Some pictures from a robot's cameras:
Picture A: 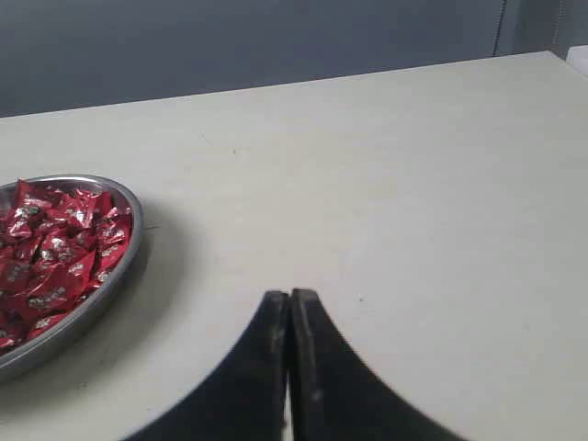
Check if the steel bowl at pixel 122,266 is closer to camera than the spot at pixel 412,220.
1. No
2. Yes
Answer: 2
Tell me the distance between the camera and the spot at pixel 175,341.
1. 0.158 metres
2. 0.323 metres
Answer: 2
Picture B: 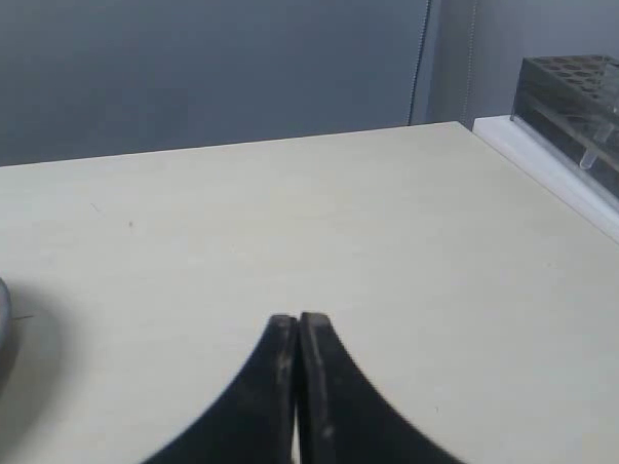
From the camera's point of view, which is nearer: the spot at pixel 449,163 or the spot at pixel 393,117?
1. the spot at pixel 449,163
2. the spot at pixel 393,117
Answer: 1
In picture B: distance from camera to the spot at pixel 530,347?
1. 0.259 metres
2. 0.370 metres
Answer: 2
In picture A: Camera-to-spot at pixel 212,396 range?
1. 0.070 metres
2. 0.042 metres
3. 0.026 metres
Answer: 1
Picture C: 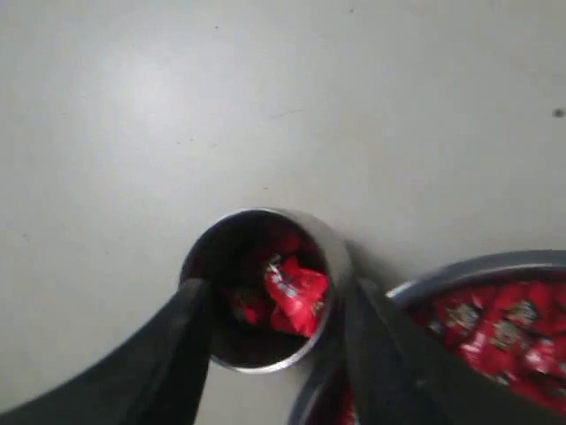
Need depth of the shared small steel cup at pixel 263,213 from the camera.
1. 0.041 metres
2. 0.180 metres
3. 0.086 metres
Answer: 2
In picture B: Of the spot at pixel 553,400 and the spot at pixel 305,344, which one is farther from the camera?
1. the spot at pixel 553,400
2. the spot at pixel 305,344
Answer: 1
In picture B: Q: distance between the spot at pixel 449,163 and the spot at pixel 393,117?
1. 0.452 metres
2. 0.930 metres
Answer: 1
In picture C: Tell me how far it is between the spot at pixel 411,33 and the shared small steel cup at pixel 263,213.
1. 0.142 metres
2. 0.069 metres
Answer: 1
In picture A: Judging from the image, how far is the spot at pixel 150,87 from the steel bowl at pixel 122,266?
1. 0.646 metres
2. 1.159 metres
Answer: 1
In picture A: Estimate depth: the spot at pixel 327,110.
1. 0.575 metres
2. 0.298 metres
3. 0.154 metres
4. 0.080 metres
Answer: 1
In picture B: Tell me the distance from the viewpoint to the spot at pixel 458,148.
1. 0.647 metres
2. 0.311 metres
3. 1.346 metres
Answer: 1
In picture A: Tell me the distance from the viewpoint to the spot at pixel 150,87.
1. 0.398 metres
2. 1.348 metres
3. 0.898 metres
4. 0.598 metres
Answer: 3
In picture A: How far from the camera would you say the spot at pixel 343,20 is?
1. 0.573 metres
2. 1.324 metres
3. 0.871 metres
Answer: 3
